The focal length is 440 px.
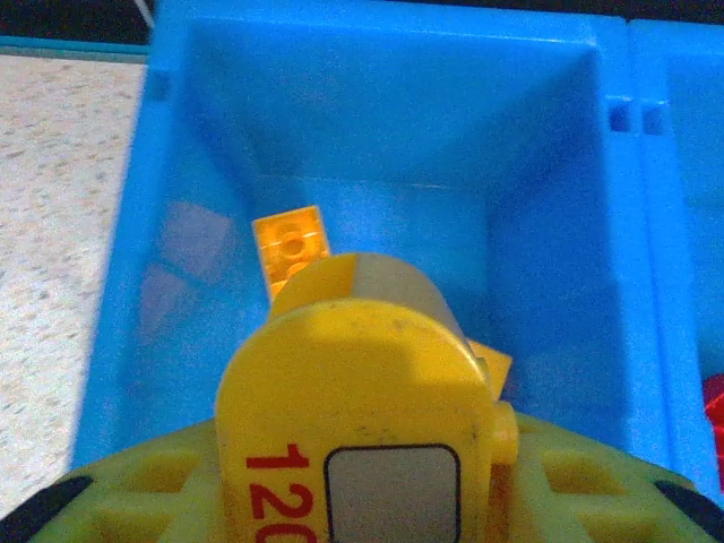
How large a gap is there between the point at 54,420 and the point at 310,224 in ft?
0.515

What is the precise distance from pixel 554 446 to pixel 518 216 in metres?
0.138

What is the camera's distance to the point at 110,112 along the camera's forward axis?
25.1cm

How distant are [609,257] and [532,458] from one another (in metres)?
0.080

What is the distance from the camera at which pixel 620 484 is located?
60 mm

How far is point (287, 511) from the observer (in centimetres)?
6.2

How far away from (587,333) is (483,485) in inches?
3.56

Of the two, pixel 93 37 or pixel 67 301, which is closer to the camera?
pixel 67 301

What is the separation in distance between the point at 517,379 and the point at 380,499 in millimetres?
141

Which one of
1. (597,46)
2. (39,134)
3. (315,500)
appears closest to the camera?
(315,500)

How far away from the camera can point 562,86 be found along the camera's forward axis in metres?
0.152

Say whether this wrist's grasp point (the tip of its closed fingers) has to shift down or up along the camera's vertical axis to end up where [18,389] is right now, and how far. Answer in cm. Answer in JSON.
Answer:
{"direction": "down", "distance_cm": 2.4}

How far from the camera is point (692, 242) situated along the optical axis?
0.241 metres

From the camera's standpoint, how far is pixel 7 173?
0.240m

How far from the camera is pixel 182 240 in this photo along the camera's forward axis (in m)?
0.147

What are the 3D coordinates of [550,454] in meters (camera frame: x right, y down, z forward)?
(0.030, 0.029, 0.068)

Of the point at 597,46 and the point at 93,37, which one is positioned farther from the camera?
the point at 93,37

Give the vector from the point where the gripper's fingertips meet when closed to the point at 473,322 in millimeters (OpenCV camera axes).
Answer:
(56, -7, 133)

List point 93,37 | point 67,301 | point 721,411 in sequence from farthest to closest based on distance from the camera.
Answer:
1. point 93,37
2. point 67,301
3. point 721,411

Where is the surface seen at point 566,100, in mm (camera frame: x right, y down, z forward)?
(71, -59, 152)

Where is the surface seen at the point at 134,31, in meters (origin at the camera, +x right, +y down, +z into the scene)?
(-0.138, -0.146, 0.265)

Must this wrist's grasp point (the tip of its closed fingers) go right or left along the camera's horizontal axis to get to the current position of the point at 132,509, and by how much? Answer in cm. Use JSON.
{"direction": "left", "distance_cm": 3.0}

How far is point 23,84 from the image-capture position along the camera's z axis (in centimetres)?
25.3

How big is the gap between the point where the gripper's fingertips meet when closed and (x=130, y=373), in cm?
6.8

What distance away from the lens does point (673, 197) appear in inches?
5.09

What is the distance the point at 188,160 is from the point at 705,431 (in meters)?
0.170
